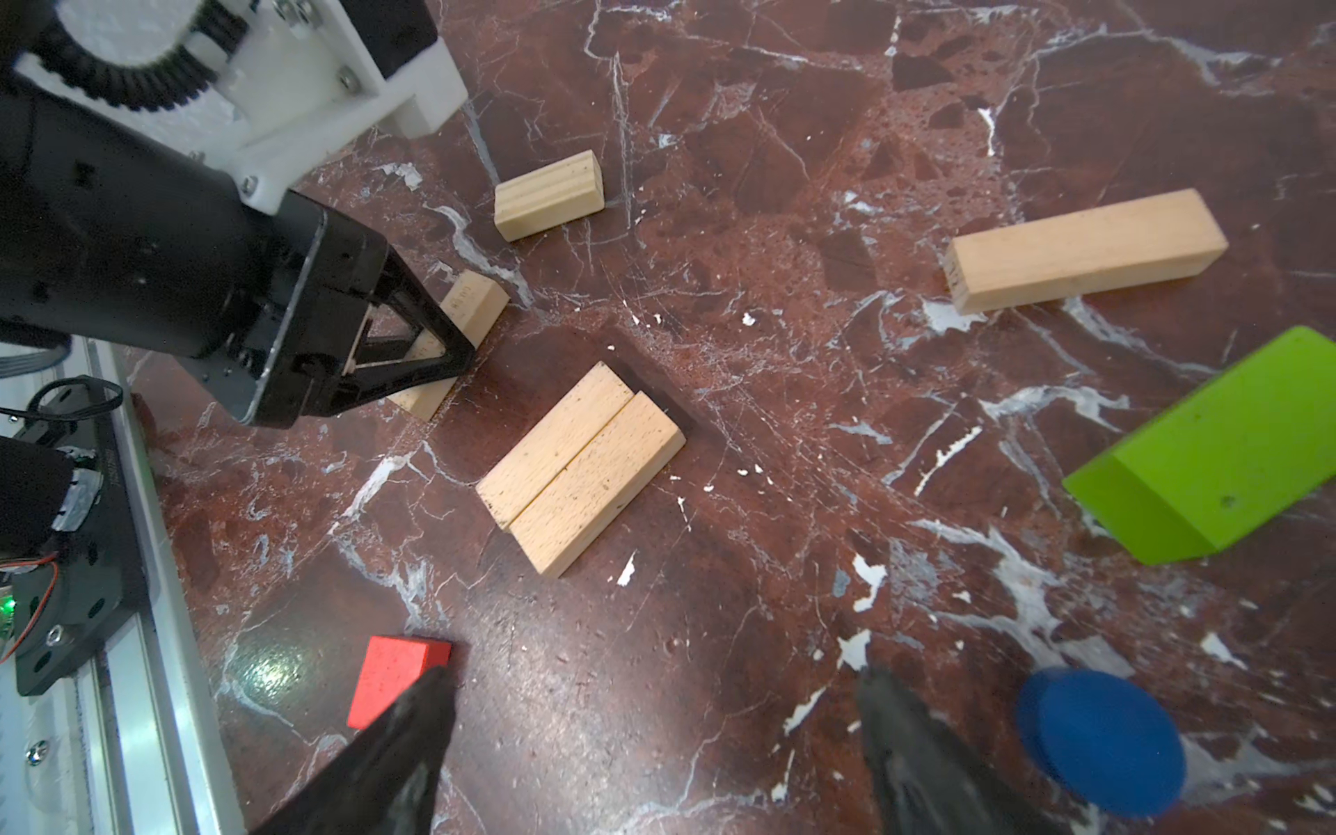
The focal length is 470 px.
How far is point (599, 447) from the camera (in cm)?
19.2
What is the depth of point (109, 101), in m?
0.124
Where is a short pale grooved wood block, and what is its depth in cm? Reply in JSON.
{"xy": [547, 196], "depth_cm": 25.5}
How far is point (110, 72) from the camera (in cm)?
12.3
